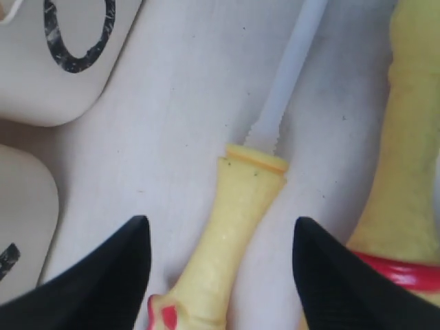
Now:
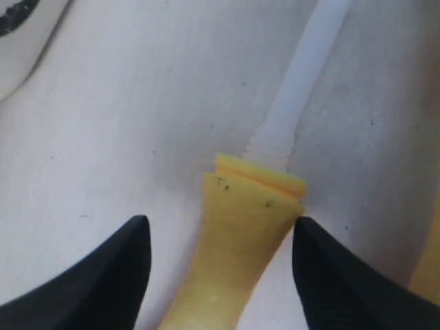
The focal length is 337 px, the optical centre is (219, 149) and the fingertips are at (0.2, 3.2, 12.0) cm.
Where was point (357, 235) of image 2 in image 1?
[331, 202]
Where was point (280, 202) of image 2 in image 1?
[269, 176]
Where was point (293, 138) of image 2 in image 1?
[279, 131]
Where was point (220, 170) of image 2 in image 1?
[226, 153]
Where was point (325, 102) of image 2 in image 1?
[310, 104]
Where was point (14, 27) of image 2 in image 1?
[91, 63]
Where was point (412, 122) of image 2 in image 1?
[374, 117]
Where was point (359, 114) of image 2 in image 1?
[335, 112]
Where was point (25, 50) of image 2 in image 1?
[98, 77]
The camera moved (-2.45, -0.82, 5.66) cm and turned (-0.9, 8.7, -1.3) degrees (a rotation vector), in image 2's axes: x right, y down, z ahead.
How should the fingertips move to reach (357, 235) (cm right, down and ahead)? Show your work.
Match in image 1: (331, 202)
Lens distortion: small
Corrected for the turn = (331, 202) rotated by (0.9, -8.7, 1.3) degrees = (275, 197)
Parallax in x = 275 − 357 = -82 px
Pixels from centre = 275 − 219 = 56 px
Depth = (focal length × move right − pixels from centre × move ahead) ÷ parallax = (337 × (-2.45) − 56 × 5.66) ÷ (-82) = (-825.65 − 316.96) ÷ (-82) = -1142.61 ÷ (-82) = 13.9 cm
Right of the camera = (x − centre x) × depth ÷ focal length = (357 − 219) × 13.9 ÷ 337 = 5.7 cm
Down from the camera = (y − centre y) × depth ÷ focal length = (235 − 149) × 13.9 ÷ 337 = 3.5 cm
From the fingertips = (right, down, depth) − fingertips = (5.7, 3.5, 13.9) − (0.2, 3.2, 12.0) = (5.5, 0.3, 1.9) cm
Would closing now pinch that exact spot? no
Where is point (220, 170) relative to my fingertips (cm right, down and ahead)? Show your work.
Match in image 1: (226, 153)
Lens distortion: small
Corrected for the turn = (226, 153) rotated by (0.9, -8.7, 1.3) degrees = (175, 147)
Parallax in x = 175 − 220 = -45 px
Pixels from centre = 175 − 219 = -44 px
Depth = (focal length × move right − pixels from centre × move ahead) ÷ parallax = (337 × (-2.45) − (-44) × 5.66) ÷ (-45) = (-825.65 − (-249.04)) ÷ (-45) = -576.61 ÷ (-45) = 12.8 cm
Right of the camera = (x − centre x) × depth ÷ focal length = (220 − 219) × 12.8 ÷ 337 = 0.0 cm
Down from the camera = (y − centre y) × depth ÷ focal length = (170 − 149) × 12.8 ÷ 337 = 0.8 cm
From the fingertips = (right, down, depth) − fingertips = (0.0, 0.8, 12.8) − (0.2, 3.2, 12.0) = (-0.2, -2.4, 0.8) cm
Would closing now pinch that exact spot? no
